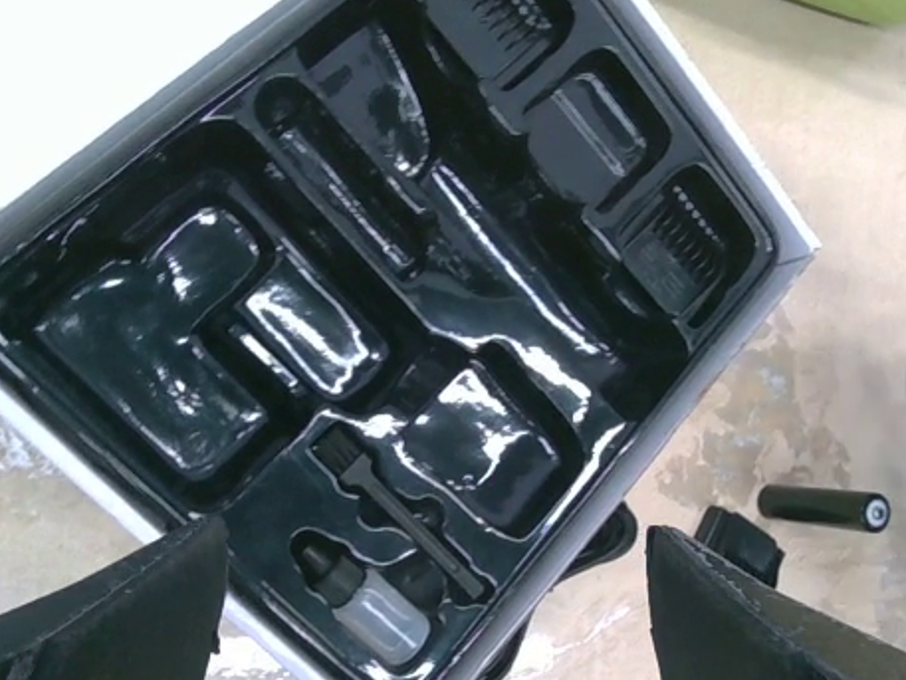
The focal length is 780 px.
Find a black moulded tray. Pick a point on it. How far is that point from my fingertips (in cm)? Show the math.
Where the fingertips would meet: at (433, 532), depth ~ 14.8 cm
Black moulded tray: at (435, 228), depth ~ 28.4 cm
Forward = object depth - fingertip depth = 28.4 - 14.8 = 13.6 cm
Right of the fingertips ~ -0.7 cm
Down from the fingertips ~ -8.9 cm
Distance = sqrt(forward**2 + right**2 + down**2) = sqrt(13.6**2 + (-0.7)**2 + (-8.9)**2) = 16.3 cm
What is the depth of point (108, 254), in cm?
26.9
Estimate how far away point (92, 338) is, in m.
0.271
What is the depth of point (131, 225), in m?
0.267
